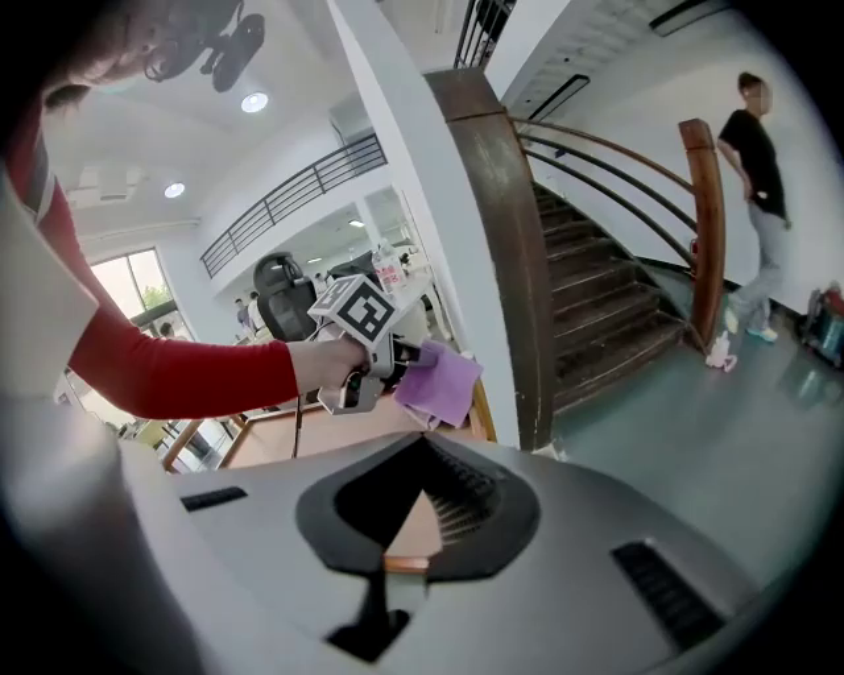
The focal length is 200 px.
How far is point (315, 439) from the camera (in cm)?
34.6
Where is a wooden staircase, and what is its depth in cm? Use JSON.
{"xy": [604, 322], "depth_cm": 90.4}
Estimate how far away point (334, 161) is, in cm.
330.4
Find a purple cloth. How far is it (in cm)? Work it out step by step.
Location: (438, 390)
Edges: (427, 412), (453, 349)
Span in pixels = sqrt((453 - 427)^2 + (412 - 349)^2) = 68 px
Real span ≈ 11.3 cm
Depth = focal length * real span / span in pixels = 200 * 11.3 / 68 = 33.2 cm
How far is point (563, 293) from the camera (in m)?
1.067
